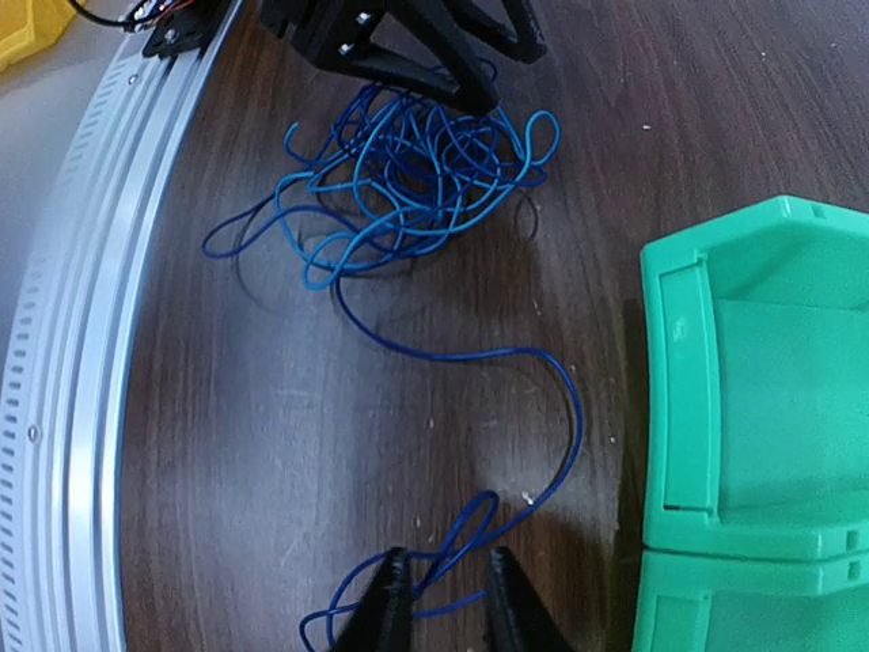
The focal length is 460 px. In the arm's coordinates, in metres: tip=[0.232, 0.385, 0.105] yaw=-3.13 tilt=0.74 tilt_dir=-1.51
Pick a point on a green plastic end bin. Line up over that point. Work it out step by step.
Green plastic end bin: pixel (758, 291)
Going straight down, the gripper lands at: (460, 526)
Offset right in the image: about 0.143 m
Offset up in the image: about 0.091 m
Image right, in the arm's axes = (cos(yaw), sin(yaw)) = (cos(-3.13), sin(-3.13)) = (-1.000, -0.012)
Image up, in the arm's axes = (-sin(yaw), cos(yaw)) = (0.012, -1.000)
Move = offset right * image right + offset up * image up = 0.143 * (-1.000, -0.012) + 0.091 * (0.012, -1.000) = (-0.142, -0.093) m
Target = tip + move = (0.232, 0.385) + (-0.142, -0.093) = (0.090, 0.292) m
Distance to move = sqrt((-0.142)^2 + (-0.093)^2) = 0.170 m
Lined up before the move (within 0.02 m)? 0.170 >= 0.02, so no
